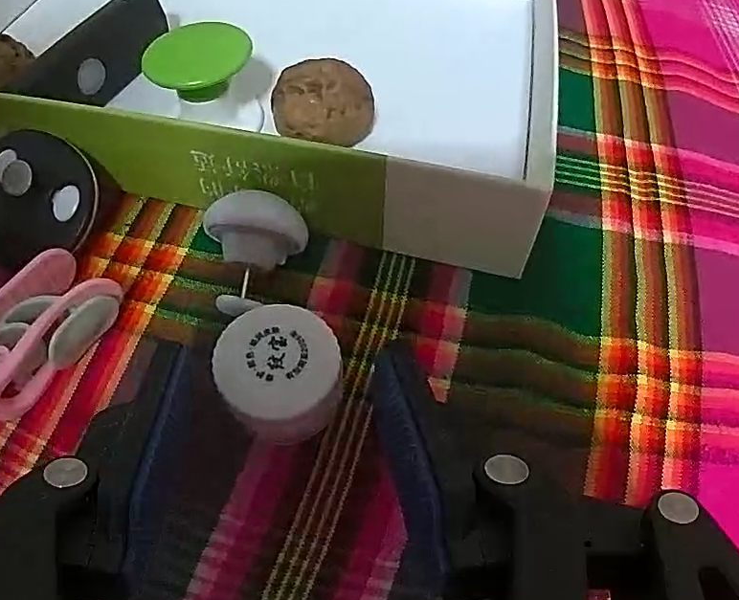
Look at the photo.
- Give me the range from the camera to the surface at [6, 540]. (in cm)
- 6 cm
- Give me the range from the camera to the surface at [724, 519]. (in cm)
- 12 cm
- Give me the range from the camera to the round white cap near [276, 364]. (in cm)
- 12 cm
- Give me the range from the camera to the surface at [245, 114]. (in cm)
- 18 cm
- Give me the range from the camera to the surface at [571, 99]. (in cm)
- 19 cm
